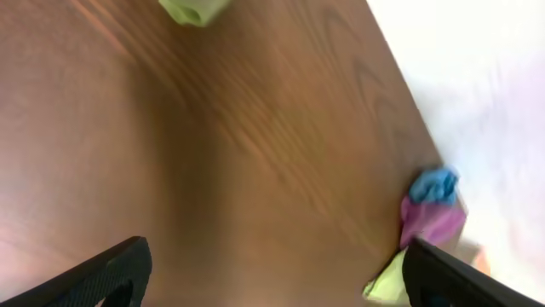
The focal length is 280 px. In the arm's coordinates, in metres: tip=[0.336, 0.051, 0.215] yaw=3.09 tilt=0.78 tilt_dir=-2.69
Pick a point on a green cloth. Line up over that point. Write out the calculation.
Green cloth: at (192, 12)
Where the gripper would land: (118, 168)
Offset right in the image ~ 0.065 m
Offset up in the image ~ 0.153 m
Image right, in the arm's axes = (cos(yaw), sin(yaw)) = (cos(3.09), sin(3.09)) = (-0.999, 0.052)
Image up, in the arm's axes = (-sin(yaw), cos(yaw)) = (-0.052, -0.999)
Move = offset right * image right + offset up * image up = 0.065 * (-0.999, 0.052) + 0.153 * (-0.052, -0.999) = (-0.073, -0.149) m
Goal = tip + move = (0.336, 0.051) + (-0.073, -0.149) = (0.263, -0.098) m
Length of the move = sqrt((-0.073)**2 + (-0.149)**2) = 0.166 m
Lined up already (within 0.02 m)? 0.166 >= 0.02, so no
